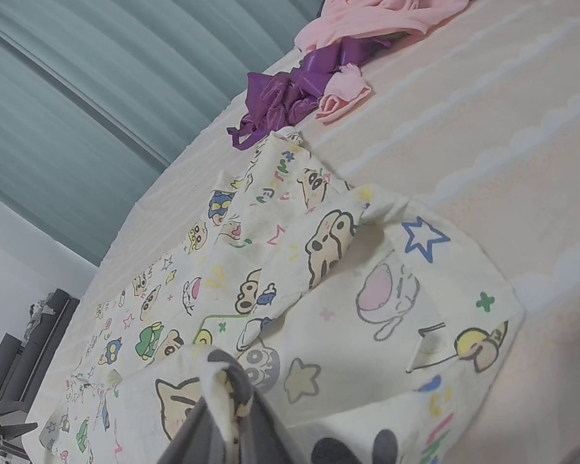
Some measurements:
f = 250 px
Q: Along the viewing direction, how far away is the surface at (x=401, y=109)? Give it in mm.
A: 223
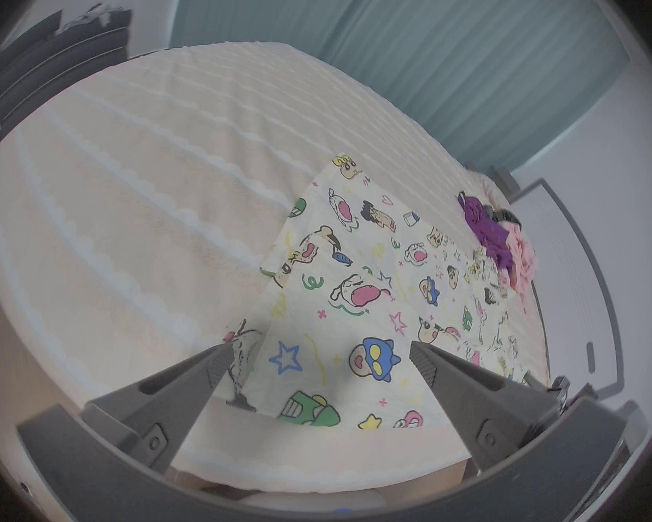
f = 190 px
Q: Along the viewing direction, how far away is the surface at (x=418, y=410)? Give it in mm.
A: 158
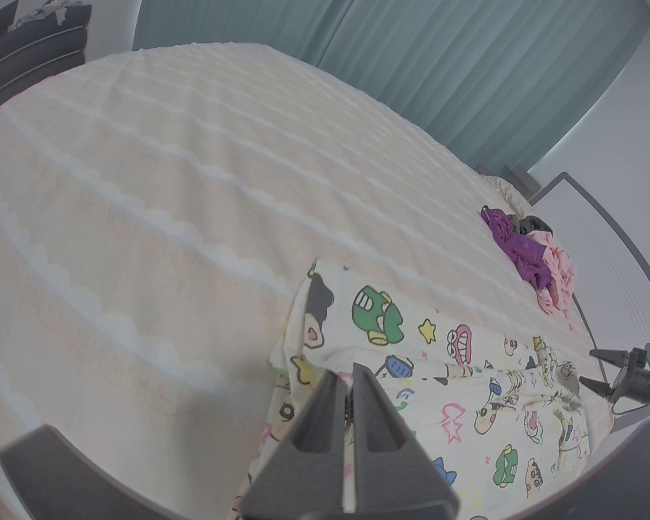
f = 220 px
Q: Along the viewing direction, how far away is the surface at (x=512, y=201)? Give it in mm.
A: 922
